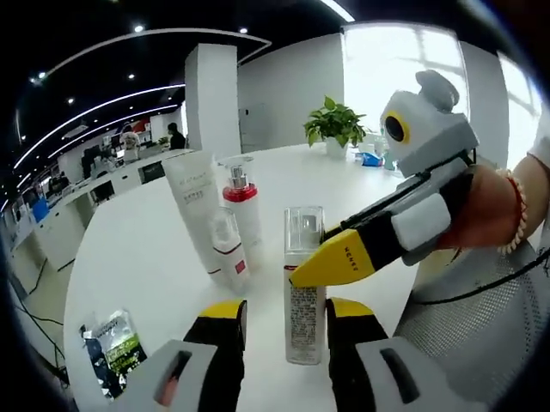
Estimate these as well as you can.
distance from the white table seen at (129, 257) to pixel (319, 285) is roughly 41 cm
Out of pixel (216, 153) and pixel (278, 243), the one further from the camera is pixel (216, 153).
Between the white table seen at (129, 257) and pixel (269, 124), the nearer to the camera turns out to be the white table seen at (129, 257).
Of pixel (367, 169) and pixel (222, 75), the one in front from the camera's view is pixel (367, 169).
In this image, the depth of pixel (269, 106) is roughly 274 cm.
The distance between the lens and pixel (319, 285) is 10 cm.
